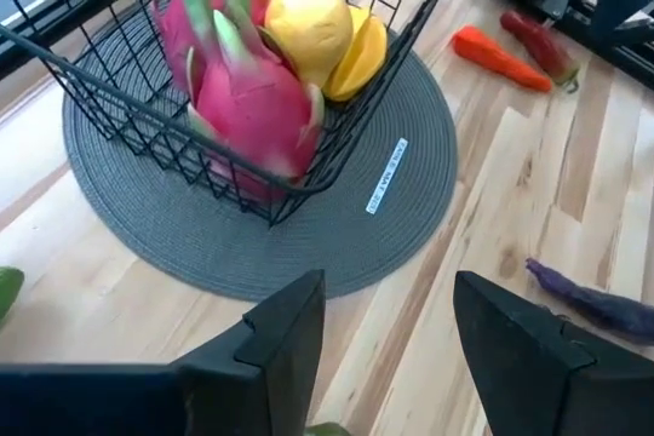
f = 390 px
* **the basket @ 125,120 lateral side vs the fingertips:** left
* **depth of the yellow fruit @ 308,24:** 302 mm
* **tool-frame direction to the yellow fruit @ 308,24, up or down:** up
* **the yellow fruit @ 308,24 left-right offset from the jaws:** 52 mm to the left
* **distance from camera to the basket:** 334 mm
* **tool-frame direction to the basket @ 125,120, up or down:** up
